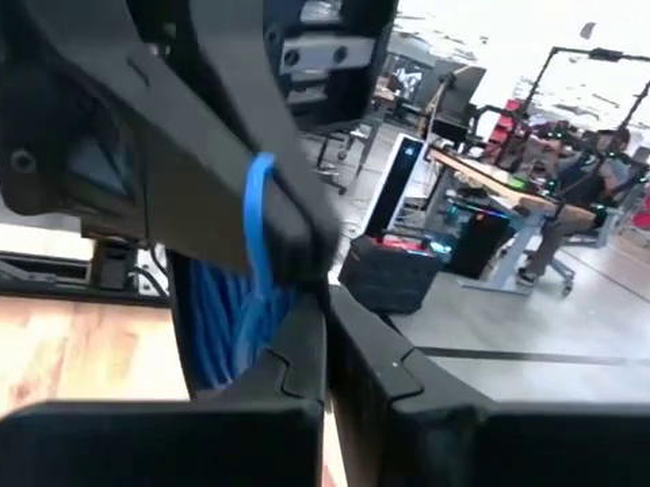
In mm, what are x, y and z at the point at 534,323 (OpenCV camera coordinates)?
(1330, 515, 2913)

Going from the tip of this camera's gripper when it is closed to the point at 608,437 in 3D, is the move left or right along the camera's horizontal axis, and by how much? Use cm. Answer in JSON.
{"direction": "right", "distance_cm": 2.2}

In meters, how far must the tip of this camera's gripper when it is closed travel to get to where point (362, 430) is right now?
0.04

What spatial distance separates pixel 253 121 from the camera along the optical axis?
0.09 metres

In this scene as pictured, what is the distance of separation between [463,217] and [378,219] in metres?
0.98

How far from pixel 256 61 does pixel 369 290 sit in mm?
2202

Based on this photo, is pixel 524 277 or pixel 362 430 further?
pixel 524 277

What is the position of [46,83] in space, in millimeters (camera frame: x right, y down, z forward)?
(-65, -37, 94)

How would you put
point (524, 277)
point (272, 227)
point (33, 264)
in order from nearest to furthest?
point (272, 227)
point (33, 264)
point (524, 277)

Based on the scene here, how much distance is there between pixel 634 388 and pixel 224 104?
10.210 feet

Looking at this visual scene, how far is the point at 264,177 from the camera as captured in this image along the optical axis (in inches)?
3.30

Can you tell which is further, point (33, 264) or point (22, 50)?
point (33, 264)

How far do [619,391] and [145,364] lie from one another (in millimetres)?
2738

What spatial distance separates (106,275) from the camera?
1.796 ft

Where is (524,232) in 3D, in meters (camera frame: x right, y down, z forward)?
(1.320, -0.079, 3.018)

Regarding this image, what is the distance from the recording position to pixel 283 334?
0.08 metres

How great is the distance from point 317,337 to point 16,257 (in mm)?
617

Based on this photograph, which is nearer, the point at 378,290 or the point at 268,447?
the point at 268,447

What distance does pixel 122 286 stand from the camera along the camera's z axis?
21.94 inches

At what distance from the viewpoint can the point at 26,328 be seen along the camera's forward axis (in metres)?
0.46

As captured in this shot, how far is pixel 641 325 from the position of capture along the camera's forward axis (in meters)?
3.46

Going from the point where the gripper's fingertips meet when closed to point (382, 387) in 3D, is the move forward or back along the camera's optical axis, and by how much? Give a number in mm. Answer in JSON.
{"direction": "back", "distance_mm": 47}

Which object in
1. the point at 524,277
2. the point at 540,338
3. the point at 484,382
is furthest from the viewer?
the point at 524,277

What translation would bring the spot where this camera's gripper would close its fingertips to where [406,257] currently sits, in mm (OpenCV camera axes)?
(410, 54, 2152)

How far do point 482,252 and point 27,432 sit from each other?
3337 millimetres

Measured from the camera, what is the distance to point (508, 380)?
7.242 feet

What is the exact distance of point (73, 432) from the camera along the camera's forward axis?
3.1cm
